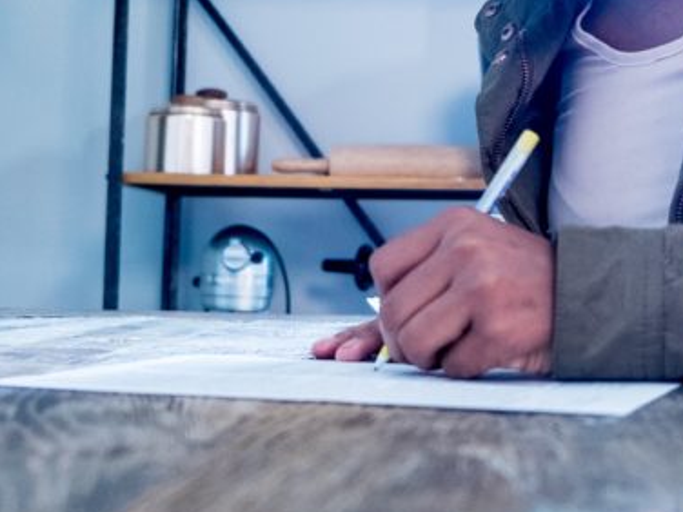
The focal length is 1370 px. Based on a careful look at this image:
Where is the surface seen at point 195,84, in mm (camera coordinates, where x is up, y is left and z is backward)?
(354, 301, -2822)

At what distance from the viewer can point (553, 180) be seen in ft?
3.74

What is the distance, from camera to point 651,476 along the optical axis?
375 millimetres

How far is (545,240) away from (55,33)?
90.3 inches

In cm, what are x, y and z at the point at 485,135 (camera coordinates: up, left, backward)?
(10, -12, -116)

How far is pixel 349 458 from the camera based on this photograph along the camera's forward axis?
419mm

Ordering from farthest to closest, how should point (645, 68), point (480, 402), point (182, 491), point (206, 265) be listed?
point (206, 265) → point (645, 68) → point (480, 402) → point (182, 491)

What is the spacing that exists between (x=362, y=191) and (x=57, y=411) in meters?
1.87

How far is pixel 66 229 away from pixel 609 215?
6.35 ft

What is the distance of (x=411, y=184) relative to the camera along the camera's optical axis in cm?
233

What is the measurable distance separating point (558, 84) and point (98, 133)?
5.96 ft

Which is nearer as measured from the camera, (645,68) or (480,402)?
(480,402)

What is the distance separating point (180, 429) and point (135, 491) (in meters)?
0.12

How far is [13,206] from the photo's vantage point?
2.86m

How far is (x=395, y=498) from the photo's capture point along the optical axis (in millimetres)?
349

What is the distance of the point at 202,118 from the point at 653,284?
185cm

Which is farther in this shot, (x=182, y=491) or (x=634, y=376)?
(x=634, y=376)

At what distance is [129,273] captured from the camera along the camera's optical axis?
2.81 m

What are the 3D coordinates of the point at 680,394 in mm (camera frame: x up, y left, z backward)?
(-61, -150, -607)

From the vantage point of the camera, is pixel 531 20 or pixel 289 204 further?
pixel 289 204

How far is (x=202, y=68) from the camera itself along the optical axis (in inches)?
111

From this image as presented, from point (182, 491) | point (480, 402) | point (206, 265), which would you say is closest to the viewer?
point (182, 491)

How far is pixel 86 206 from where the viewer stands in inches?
112
